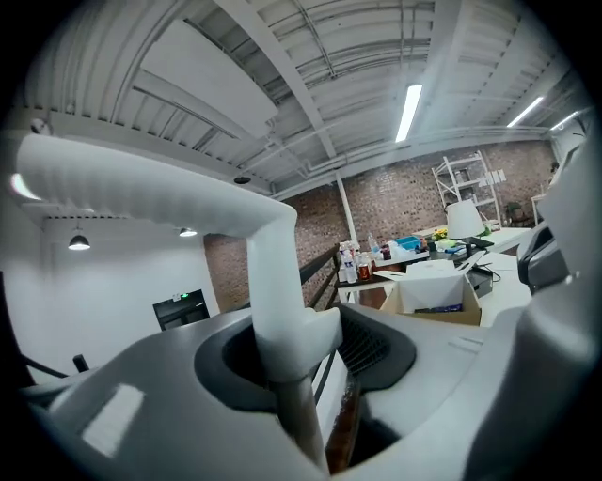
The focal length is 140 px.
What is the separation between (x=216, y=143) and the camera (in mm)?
1886

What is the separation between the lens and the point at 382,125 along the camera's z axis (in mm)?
2193

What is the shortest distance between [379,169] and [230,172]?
3219mm

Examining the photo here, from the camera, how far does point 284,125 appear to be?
1952mm

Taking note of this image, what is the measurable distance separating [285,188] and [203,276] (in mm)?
4713

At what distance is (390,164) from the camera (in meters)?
2.731

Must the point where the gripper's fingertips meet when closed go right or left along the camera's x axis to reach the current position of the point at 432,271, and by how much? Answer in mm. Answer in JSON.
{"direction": "right", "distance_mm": 537}

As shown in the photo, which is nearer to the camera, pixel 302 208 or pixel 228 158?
pixel 228 158

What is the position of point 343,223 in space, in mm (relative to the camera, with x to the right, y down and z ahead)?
(983, -316, 3243)

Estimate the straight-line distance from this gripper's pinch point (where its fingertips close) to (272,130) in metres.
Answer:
2.363

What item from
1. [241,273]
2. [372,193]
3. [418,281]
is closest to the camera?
[418,281]

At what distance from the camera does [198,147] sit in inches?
70.41

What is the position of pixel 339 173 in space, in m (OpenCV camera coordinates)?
(0.874, -1.489, 3.119)

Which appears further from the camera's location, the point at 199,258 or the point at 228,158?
the point at 199,258

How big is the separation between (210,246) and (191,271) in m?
1.207

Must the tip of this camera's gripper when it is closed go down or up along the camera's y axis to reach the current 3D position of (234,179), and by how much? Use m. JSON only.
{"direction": "up", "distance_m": 1.041}

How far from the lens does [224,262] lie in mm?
4831

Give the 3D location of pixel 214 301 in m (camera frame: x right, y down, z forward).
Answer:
(-3.635, 2.713, 5.113)

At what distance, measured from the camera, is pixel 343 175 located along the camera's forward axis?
314.1 centimetres

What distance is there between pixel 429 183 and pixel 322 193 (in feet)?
8.261

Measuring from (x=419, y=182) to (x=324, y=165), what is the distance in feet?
7.106

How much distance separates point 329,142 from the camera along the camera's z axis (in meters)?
2.275

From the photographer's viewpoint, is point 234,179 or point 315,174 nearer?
point 234,179

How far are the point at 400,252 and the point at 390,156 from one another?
113.72 inches

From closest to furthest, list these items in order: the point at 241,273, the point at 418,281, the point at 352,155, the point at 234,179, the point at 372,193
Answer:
the point at 418,281
the point at 234,179
the point at 352,155
the point at 372,193
the point at 241,273

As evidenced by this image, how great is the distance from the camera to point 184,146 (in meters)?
1.639

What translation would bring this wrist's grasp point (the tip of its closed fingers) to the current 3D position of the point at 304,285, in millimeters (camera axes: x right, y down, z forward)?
(58, 1253, 3580)
